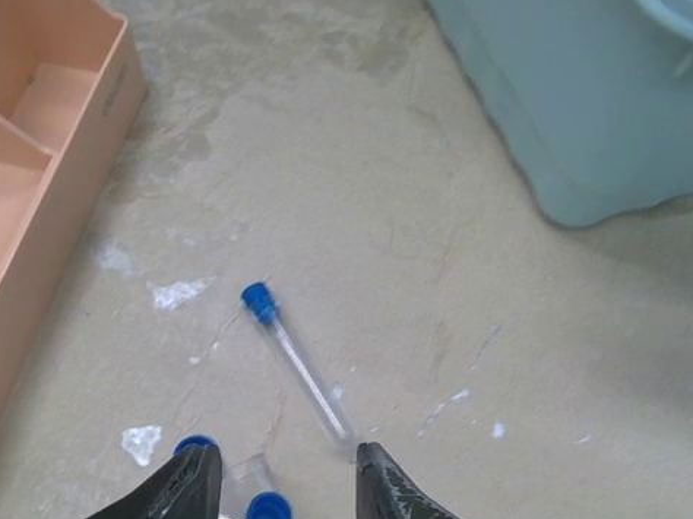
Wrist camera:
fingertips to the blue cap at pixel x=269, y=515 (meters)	0.030
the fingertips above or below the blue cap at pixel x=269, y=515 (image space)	above
